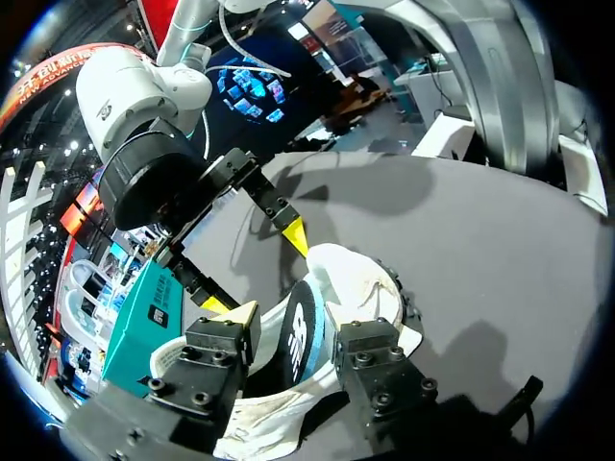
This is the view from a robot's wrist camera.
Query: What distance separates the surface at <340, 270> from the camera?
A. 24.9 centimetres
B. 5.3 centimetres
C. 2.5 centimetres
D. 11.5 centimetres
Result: D
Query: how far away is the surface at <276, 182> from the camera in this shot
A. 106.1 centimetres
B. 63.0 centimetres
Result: B
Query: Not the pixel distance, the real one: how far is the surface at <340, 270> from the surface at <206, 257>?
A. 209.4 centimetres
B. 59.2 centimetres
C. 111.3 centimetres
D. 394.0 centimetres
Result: B
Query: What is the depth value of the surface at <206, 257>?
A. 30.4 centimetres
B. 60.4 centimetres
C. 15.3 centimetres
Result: B
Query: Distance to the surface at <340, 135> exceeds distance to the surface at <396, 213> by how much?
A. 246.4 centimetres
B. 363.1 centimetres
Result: A
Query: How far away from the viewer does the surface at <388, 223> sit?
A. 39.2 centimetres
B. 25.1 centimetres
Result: B
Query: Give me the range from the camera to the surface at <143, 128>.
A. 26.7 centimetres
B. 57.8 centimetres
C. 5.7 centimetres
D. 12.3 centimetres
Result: D
